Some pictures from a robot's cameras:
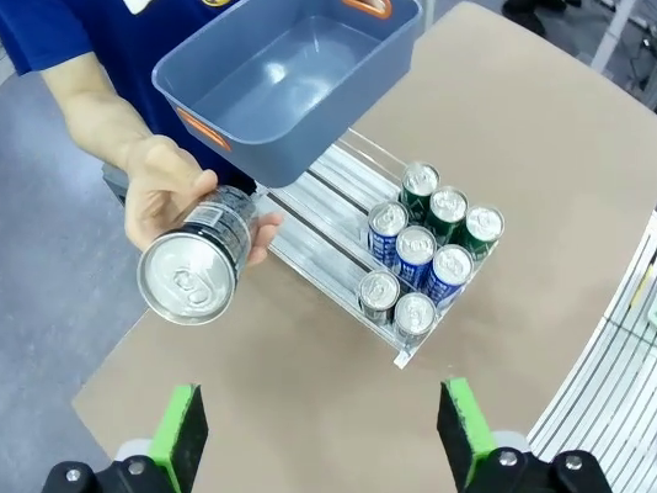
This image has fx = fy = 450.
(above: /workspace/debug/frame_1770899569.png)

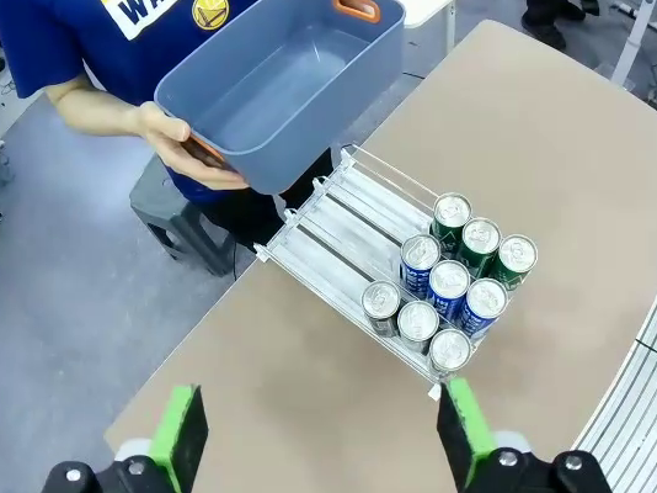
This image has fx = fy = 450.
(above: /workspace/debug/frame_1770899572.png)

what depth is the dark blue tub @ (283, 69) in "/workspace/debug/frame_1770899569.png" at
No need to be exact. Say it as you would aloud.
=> fifty-five centimetres
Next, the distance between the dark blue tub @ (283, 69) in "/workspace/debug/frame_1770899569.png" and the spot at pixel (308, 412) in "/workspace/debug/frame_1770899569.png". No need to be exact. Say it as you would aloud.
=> forty-nine centimetres
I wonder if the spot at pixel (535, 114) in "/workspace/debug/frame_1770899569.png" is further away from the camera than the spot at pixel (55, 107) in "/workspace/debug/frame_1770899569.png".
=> no
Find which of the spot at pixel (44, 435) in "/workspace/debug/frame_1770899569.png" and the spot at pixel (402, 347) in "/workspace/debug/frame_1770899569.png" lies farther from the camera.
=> the spot at pixel (44, 435) in "/workspace/debug/frame_1770899569.png"
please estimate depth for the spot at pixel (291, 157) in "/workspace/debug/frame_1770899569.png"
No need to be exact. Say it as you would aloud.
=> forty-three centimetres
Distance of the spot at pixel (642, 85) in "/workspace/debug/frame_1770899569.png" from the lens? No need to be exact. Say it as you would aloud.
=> one hundred eighty-two centimetres
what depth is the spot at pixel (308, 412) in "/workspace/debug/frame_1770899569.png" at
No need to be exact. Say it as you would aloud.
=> sixty-three centimetres
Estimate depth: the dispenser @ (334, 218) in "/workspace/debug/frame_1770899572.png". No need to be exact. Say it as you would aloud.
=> seventy-five centimetres
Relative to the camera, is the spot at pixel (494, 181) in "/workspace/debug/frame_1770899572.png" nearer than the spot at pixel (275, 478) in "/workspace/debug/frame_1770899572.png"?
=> no
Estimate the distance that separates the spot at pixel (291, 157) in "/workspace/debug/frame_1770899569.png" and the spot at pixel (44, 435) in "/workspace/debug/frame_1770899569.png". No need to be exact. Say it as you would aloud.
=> one hundred seventy-eight centimetres
